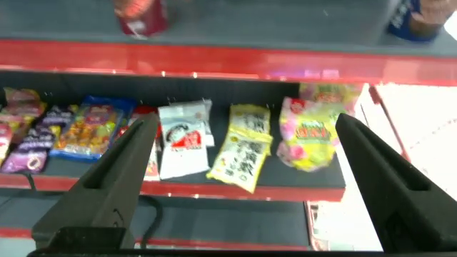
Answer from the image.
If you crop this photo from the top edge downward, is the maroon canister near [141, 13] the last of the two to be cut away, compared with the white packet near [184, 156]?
no
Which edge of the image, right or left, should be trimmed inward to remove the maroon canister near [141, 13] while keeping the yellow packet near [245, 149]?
left
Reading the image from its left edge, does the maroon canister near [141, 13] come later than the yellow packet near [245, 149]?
no
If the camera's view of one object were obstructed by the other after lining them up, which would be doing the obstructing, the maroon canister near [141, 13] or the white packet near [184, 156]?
the maroon canister
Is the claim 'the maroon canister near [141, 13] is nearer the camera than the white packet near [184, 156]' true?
yes
